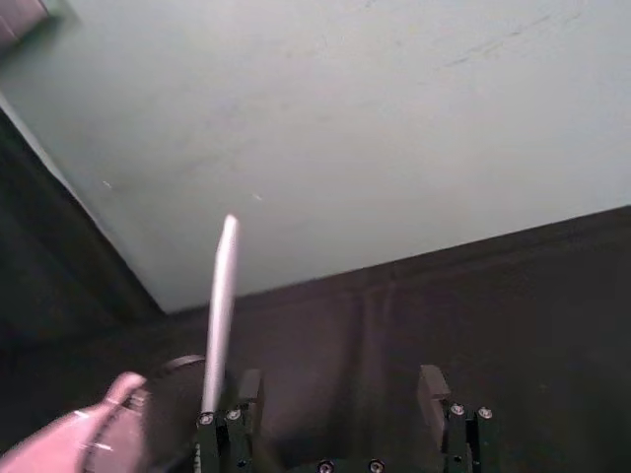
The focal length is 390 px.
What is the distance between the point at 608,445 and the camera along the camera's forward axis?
215 millimetres

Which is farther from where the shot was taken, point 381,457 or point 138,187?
point 138,187

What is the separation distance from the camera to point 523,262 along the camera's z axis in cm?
35.1

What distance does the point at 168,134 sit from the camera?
774 mm

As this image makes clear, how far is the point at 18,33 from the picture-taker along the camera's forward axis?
2.280 ft

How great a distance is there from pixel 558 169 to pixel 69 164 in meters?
0.990

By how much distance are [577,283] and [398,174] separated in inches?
17.17

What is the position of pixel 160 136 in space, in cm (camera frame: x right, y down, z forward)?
(-31.2, -20.3, 78.0)

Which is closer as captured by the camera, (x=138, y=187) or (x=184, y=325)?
(x=184, y=325)

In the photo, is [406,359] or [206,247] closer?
[406,359]

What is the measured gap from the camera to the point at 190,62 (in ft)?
2.270

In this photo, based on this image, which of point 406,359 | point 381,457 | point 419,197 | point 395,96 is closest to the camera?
point 381,457

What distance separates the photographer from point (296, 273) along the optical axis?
2.890 feet

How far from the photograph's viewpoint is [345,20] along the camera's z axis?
1.987 feet

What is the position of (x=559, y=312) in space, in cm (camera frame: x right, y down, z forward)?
(18.7, 5.8, 29.4)

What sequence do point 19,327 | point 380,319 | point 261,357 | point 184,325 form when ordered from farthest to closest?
point 19,327 > point 184,325 > point 261,357 > point 380,319

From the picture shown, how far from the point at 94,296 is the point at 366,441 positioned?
869 millimetres

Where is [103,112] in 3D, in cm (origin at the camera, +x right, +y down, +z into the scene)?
(-43.0, -25.2, 78.1)

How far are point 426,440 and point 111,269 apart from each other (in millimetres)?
875

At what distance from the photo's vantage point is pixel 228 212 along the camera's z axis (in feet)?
2.744

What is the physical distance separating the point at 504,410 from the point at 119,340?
1.682ft

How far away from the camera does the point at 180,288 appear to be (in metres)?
0.984

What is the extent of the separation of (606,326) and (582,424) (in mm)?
79
